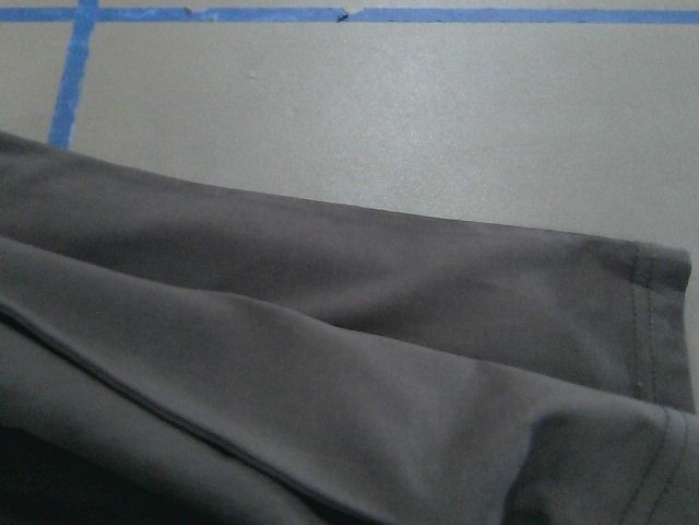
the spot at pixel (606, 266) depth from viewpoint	21 centimeters
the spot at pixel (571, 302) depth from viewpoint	20 centimeters
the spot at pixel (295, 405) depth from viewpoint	17 centimeters
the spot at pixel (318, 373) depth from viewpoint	17 centimeters
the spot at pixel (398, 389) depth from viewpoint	17 centimeters
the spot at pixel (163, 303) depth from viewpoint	18 centimeters
